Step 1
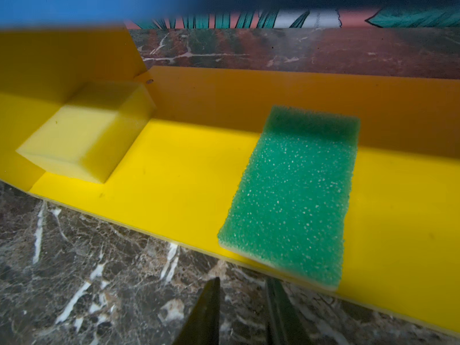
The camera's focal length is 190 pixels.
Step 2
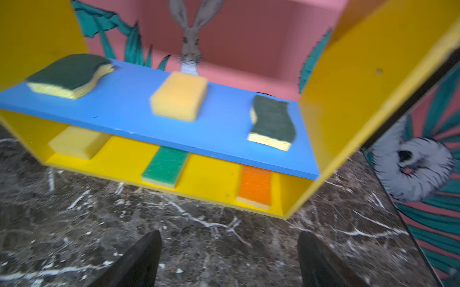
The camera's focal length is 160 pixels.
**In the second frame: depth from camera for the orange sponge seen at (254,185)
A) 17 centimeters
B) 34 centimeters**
B

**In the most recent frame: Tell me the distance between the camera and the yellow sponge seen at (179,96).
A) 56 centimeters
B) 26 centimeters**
B

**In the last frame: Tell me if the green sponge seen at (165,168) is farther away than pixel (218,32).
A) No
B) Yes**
A

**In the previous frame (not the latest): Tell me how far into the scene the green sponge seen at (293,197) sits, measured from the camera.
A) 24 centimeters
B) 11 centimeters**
B

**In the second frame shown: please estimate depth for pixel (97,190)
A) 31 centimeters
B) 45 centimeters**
A

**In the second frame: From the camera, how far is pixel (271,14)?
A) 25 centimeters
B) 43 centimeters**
B

